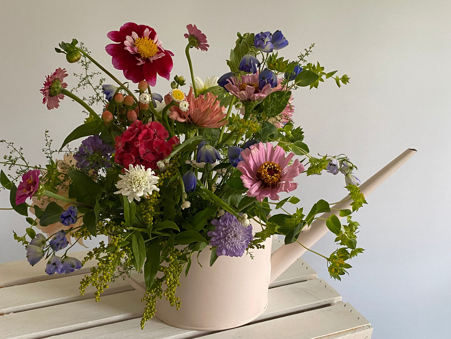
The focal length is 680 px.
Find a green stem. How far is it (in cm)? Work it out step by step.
Position in the image: (107, 73)
Endpoints: (75, 46), (137, 101)
Size in the image = sqrt((137 - 75)^2 + (101 - 46)^2) = 83 px
Actual size ≈ 9.1 cm
Depth = focal length * actual size / size in the image = 680 * 9.1 / 83 = 74.6 cm
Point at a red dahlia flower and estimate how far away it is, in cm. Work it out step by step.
Position in the image: (139, 54)
Endpoints: (111, 31), (168, 77)
Size in the image = sqrt((168 - 111)^2 + (77 - 31)^2) = 73 px
Actual size ≈ 8.0 cm
Depth = focal length * actual size / size in the image = 680 * 8.0 / 73 = 74.5 cm
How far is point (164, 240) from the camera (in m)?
0.774
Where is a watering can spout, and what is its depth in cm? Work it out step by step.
Position in the image: (320, 224)
Endpoints: (270, 280), (412, 148)
Size in the image = sqrt((412 - 270)^2 + (280 - 148)^2) = 194 px
Actual size ≈ 24.9 cm
Depth = focal length * actual size / size in the image = 680 * 24.9 / 194 = 87.3 cm
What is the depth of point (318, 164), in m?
0.714
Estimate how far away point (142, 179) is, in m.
0.667
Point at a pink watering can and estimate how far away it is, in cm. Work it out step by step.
Position in the image: (244, 275)
Endpoints: (167, 322), (415, 151)
Size in the image = sqrt((415 - 167)^2 + (322 - 151)^2) = 301 px
Actual size ≈ 37.9 cm
Depth = focal length * actual size / size in the image = 680 * 37.9 / 301 = 85.6 cm
